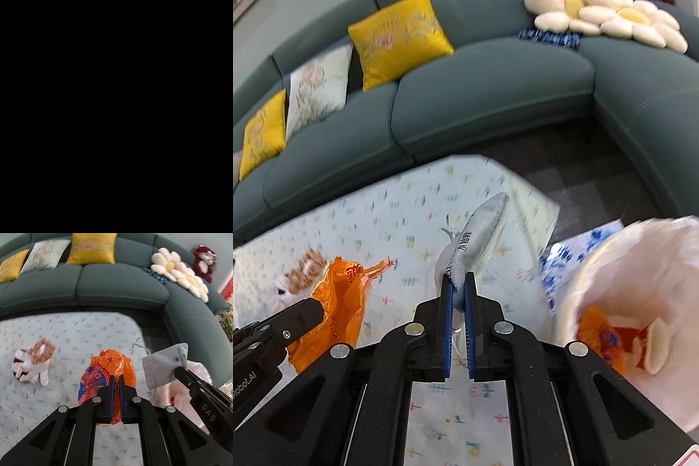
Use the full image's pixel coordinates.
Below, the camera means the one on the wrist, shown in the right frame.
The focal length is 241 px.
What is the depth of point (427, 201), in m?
0.36
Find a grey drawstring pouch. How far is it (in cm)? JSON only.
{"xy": [480, 230], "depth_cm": 13.2}
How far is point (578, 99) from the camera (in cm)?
63.5
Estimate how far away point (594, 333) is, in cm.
31.2
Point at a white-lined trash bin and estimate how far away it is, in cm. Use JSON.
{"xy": [662, 257], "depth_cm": 22.6}
